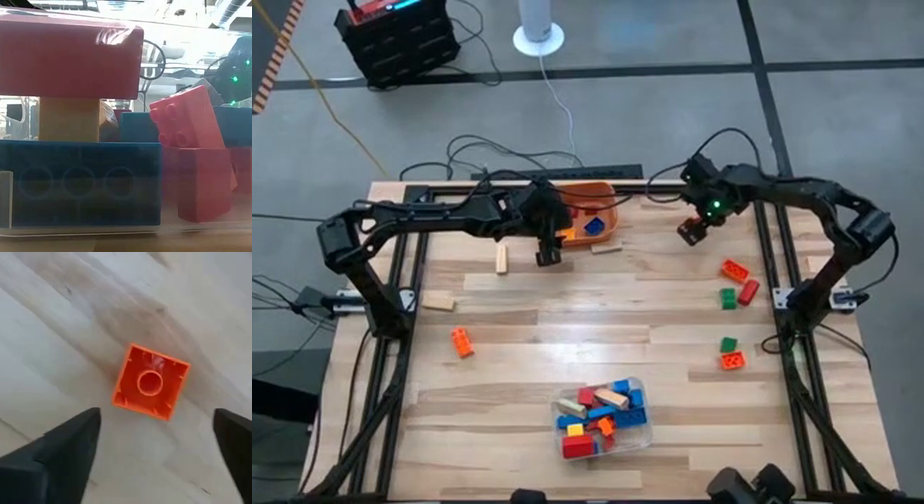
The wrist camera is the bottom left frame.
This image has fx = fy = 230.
### What distance is the small orange square block at (149, 383) from the camera at, in cm?
Looking through the camera, the small orange square block at (149, 383) is about 12.9cm away.

### Which way and how far, horizontally and vertically, to line the fingers up with the small orange square block at (149, 383), in cm?
The planar move that aligns the end effector with the small orange square block at (149, 383) is 0.4cm left and 0.8cm up.

